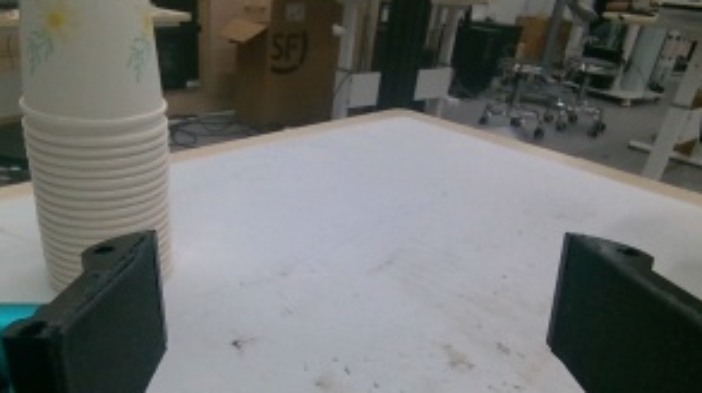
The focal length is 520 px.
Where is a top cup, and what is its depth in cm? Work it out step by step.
Pixel: (89, 70)
Edge pixels: (22, 44), (154, 44)
Size in pixels = 154 - 22 = 132 px
Actual size: about 5.8 cm
Distance from the camera = focal length * actual size / size in pixels = 520 * 5.8 / 132 = 22.8 cm
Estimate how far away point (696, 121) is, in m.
2.323
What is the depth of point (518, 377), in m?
0.268
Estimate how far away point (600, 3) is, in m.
4.245
